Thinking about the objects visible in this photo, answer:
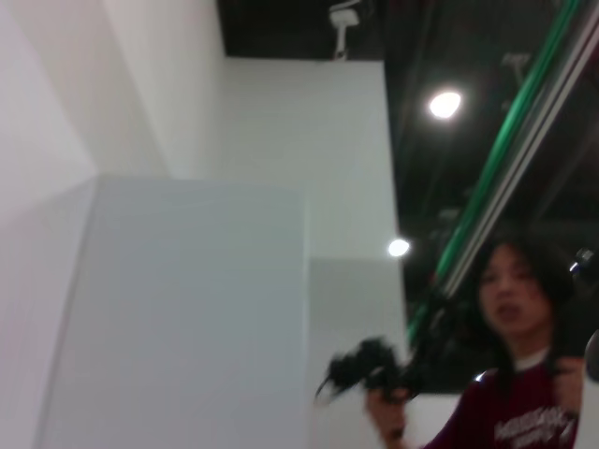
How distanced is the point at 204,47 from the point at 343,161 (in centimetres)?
72.5

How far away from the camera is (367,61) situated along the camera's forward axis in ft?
8.931

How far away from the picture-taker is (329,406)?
181.3cm

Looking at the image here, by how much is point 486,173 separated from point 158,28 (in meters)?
3.060

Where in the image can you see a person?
(519, 373)

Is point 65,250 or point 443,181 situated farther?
point 443,181

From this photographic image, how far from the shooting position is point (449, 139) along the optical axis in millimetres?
4354

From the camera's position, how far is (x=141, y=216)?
1.027 metres

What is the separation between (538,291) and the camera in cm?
123.4

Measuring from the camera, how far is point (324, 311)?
1997 mm

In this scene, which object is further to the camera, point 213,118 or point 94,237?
point 213,118

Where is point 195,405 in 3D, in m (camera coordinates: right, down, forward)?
(-0.147, 0.268, 0.859)

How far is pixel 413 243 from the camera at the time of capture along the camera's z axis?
5.912 meters

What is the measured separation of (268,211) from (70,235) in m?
0.343

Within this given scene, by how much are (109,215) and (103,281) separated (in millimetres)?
129

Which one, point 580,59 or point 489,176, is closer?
point 580,59

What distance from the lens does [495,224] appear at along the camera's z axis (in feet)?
14.526

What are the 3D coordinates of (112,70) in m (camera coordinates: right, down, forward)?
(-0.377, -0.328, 1.203)
